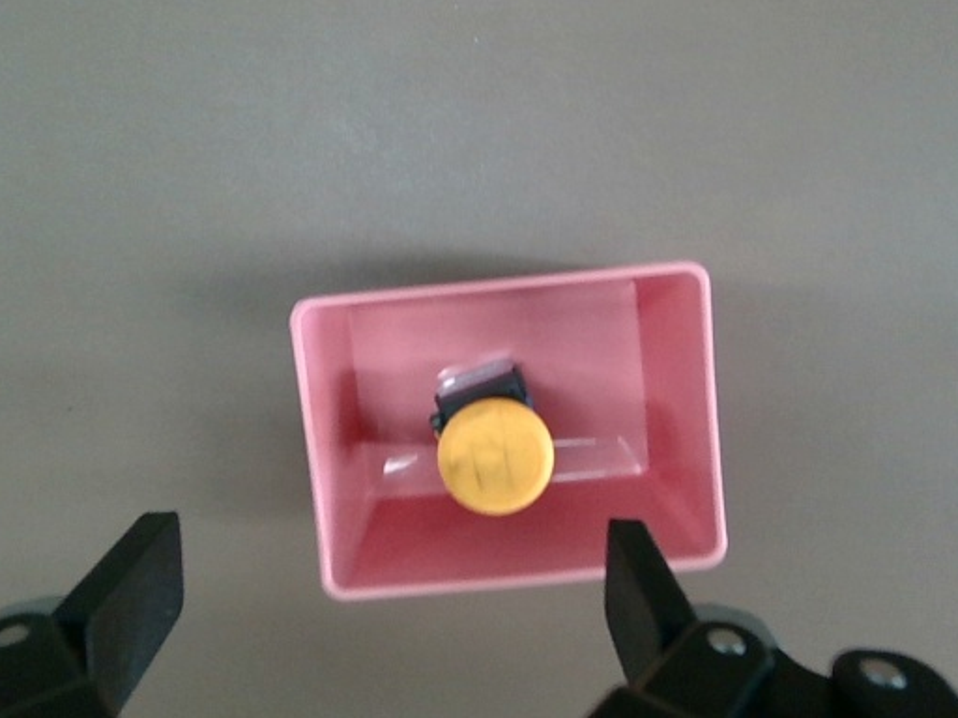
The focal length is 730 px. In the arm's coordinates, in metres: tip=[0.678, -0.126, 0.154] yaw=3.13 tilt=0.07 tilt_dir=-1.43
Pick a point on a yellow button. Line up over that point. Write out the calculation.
Yellow button: pixel (494, 445)
Going straight down, the gripper lands at: (424, 389)
Gap right in the picture: about 0.026 m
Gap up in the picture: about -0.002 m
Picture right, in the arm's axes = (cos(yaw), sin(yaw)) = (cos(3.13), sin(3.13)) = (-1.000, 0.012)
Picture up, in the arm's axes = (-sin(yaw), cos(yaw)) = (-0.012, -1.000)
Move = gap right * picture right + gap up * picture up = 0.026 * (-1.000, 0.012) + (-0.002) * (-0.012, -1.000) = (-0.026, 0.002) m
New position = tip + move = (0.678, -0.126) + (-0.026, 0.002) = (0.652, -0.124) m
Distance to move = sqrt((-0.026)^2 + 0.002^2) = 0.026 m
Lined up to begin with (within 0.02 m)? 0.026 >= 0.02, so no
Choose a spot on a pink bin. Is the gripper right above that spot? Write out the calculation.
Pink bin: pixel (612, 344)
Going straight down, the gripper lands at: (424, 389)
Gap right in the picture: about 0.083 m
Gap up in the picture: about 0.018 m
Picture right, in the arm's axes = (cos(yaw), sin(yaw)) = (cos(3.13), sin(3.13)) = (-1.000, 0.012)
Picture up, in the arm's axes = (-sin(yaw), cos(yaw)) = (-0.012, -1.000)
Move = gap right * picture right + gap up * picture up = 0.083 * (-1.000, 0.012) + 0.018 * (-0.012, -1.000) = (-0.083, -0.017) m
New position = tip + move = (0.678, -0.126) + (-0.083, -0.017) = (0.595, -0.143) m
Distance to move = sqrt((-0.083)^2 + (-0.017)^2) = 0.085 m
Lined up (within 0.02 m)? 0.085 >= 0.02, so no
